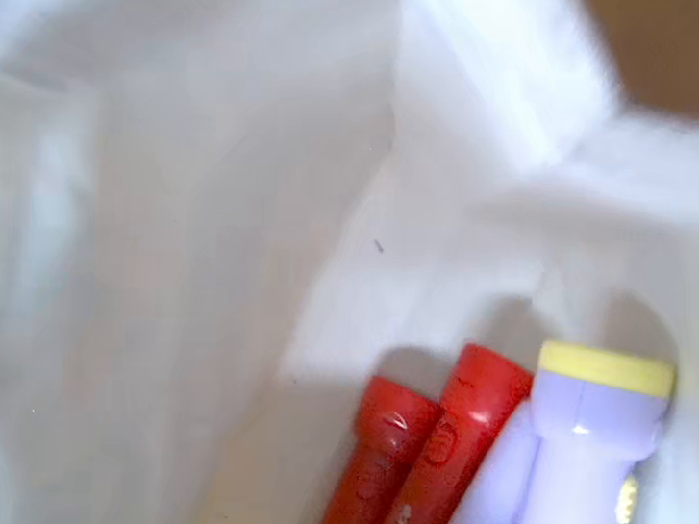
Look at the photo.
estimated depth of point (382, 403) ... 31.0 cm
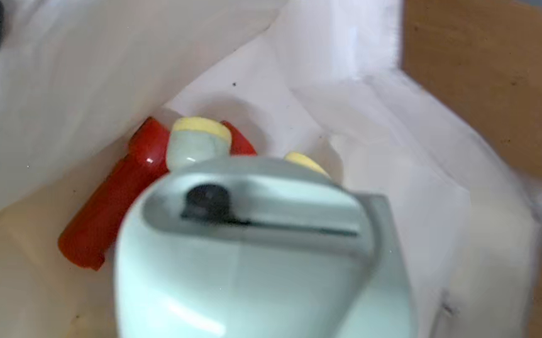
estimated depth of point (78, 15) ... 13.7 cm
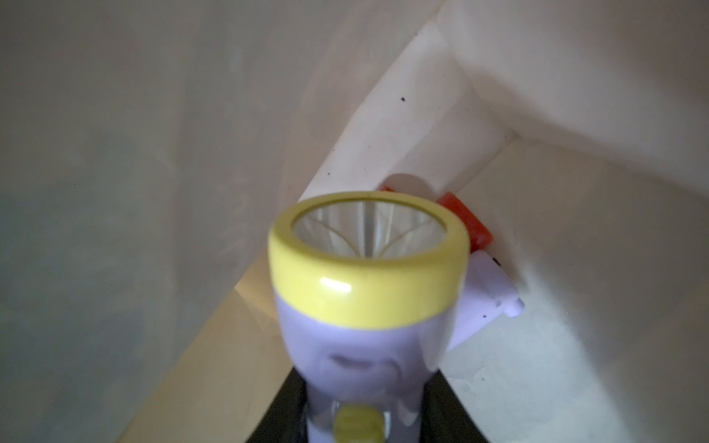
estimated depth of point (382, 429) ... 6.7 cm
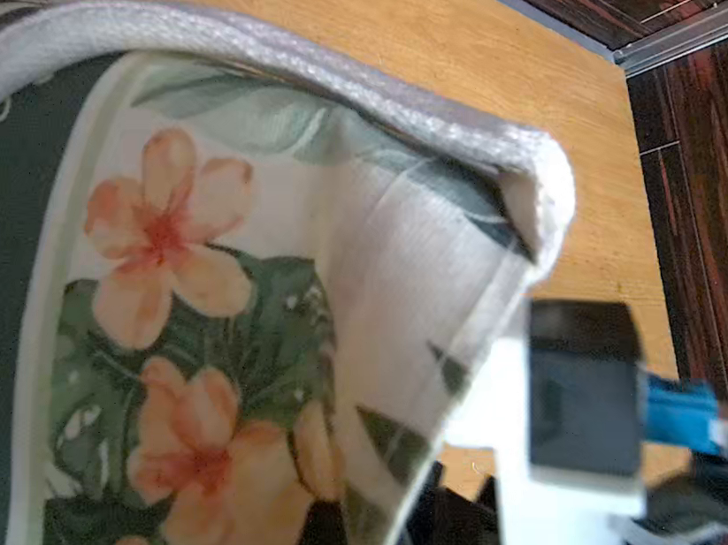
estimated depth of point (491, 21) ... 66.0 cm
